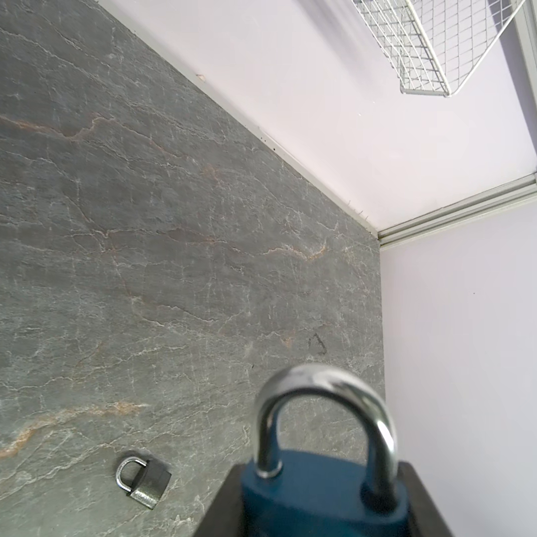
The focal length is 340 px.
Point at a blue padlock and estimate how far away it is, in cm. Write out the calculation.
Pixel: (327, 511)
Endpoints: (242, 480), (398, 480)
Size in pixels = 398 - 242 = 156 px
Real size ≈ 3.4 cm
Distance from the camera = focal length * real size / size in pixels = 340 * 3.4 / 156 = 7.4 cm
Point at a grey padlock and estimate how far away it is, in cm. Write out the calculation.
Pixel: (148, 486)
Endpoints: (119, 465), (164, 491)
Size in pixels = sqrt((164 - 119)^2 + (491 - 465)^2) = 52 px
Real size ≈ 4.9 cm
Distance from the camera = focal length * real size / size in pixels = 340 * 4.9 / 52 = 32.0 cm
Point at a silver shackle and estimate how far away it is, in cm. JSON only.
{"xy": [304, 380], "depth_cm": 6.6}
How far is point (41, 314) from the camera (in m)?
0.290
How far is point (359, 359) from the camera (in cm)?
66.5
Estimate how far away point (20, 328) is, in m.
0.278
